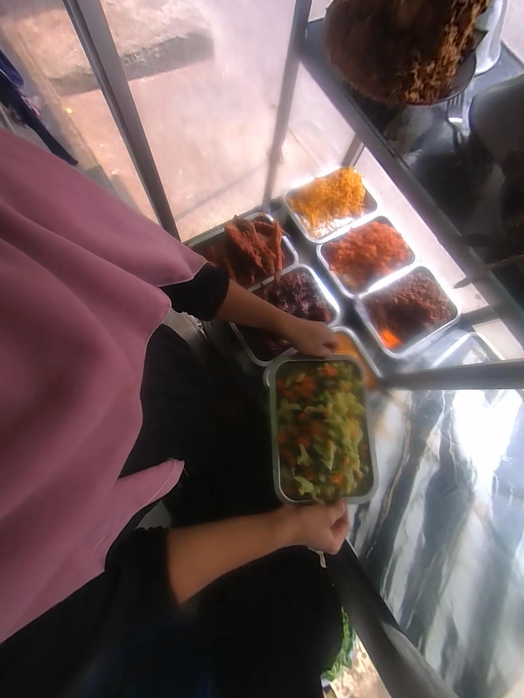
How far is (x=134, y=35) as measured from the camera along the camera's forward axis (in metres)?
1.596

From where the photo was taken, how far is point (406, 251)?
2.105 feet

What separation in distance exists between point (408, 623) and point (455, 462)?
1.106ft

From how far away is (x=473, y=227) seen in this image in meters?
0.279

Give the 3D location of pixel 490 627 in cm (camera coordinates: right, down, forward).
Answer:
(46.9, 56.7, 54.0)

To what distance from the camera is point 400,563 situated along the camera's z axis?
0.555 metres

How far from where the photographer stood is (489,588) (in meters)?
0.555

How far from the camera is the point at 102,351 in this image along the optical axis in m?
0.159

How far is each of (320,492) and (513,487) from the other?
537 mm

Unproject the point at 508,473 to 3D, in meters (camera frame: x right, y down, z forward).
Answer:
(0.594, 0.294, 0.618)

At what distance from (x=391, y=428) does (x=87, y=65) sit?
2.297 metres

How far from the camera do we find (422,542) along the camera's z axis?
0.565 meters

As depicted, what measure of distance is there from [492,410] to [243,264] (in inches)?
28.61

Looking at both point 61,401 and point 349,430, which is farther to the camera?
point 349,430

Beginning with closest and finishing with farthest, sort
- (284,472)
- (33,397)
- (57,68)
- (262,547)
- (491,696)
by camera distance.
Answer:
(33,397) → (262,547) → (284,472) → (491,696) → (57,68)

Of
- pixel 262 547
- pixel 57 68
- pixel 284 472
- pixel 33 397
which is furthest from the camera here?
pixel 57 68

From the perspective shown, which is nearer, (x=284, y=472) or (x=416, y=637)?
(x=284, y=472)

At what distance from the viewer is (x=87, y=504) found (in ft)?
0.531

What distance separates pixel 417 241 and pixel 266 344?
1.531 m

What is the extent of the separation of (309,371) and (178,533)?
327mm

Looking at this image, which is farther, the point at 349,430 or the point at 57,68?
the point at 57,68

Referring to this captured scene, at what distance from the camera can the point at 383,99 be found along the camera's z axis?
0.286 metres

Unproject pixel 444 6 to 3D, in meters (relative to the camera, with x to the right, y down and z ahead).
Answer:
(0.175, -0.331, 0.222)
